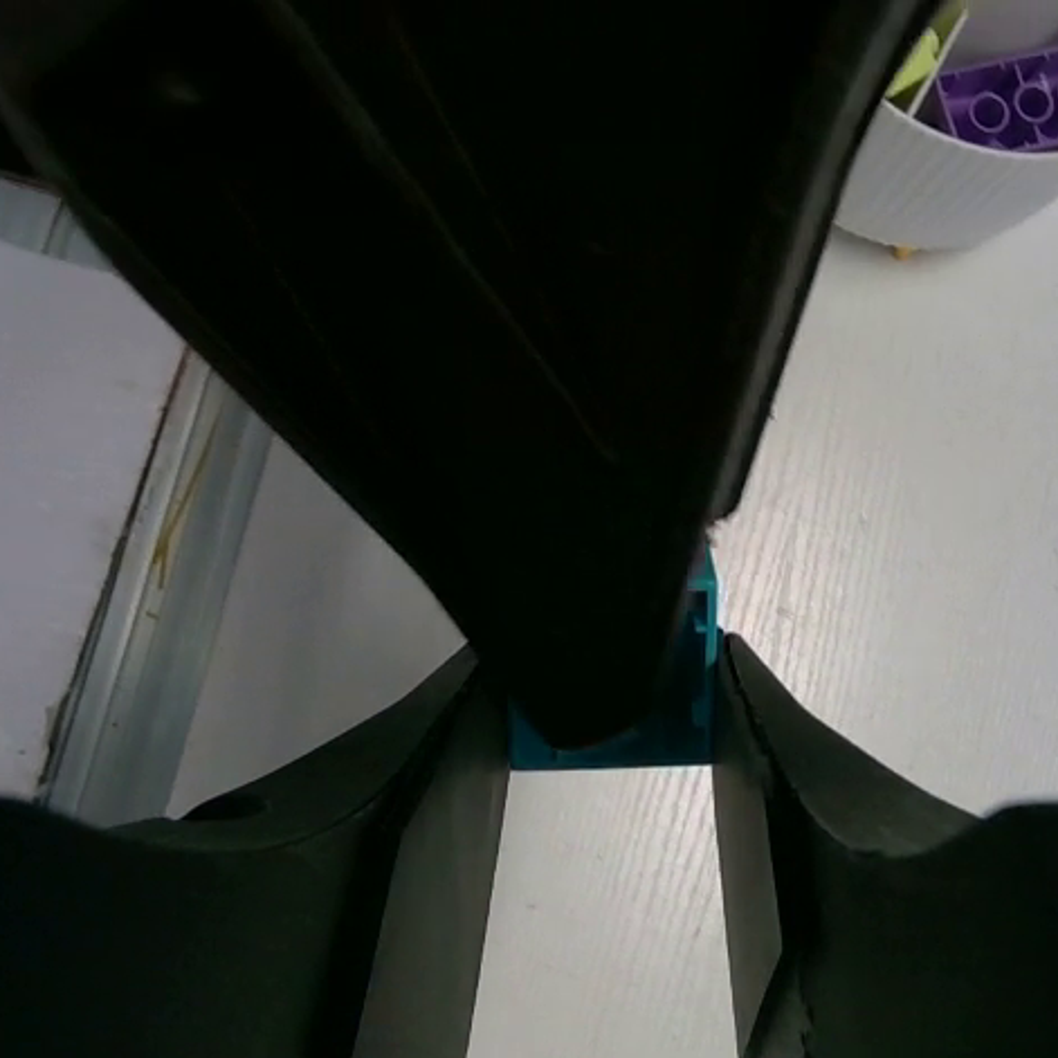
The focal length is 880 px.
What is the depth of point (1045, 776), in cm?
35.0
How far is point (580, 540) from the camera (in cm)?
8.9
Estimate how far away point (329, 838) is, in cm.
6.5
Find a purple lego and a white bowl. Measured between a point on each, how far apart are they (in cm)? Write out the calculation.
Purple lego: pixel (1034, 95), depth ~ 28.5 cm
White bowl: pixel (946, 192), depth ~ 29.3 cm
Gap in the image plane ~ 3.9 cm
Depth gap = 29.3 - 28.5 = 0.8 cm
Total distance = sqrt(gap in the image plane**2 + depth gap**2) = sqrt(3.9**2 + 0.8**2) = 4.0 cm
